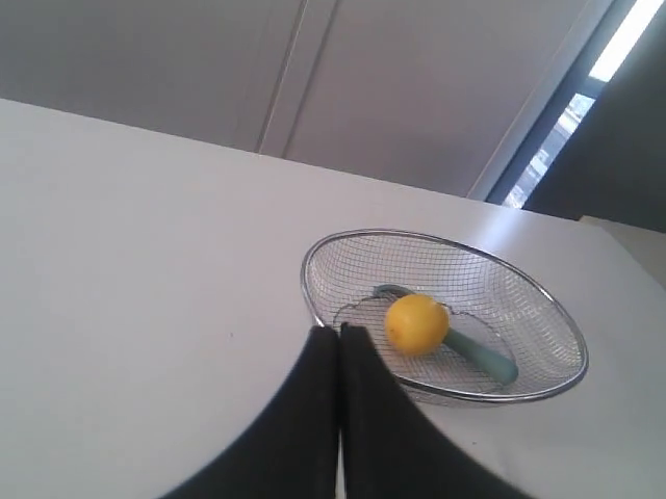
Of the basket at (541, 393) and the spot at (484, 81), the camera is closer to the basket at (541, 393).
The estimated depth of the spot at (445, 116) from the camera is 44 inches.
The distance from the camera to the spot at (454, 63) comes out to 40 inches.
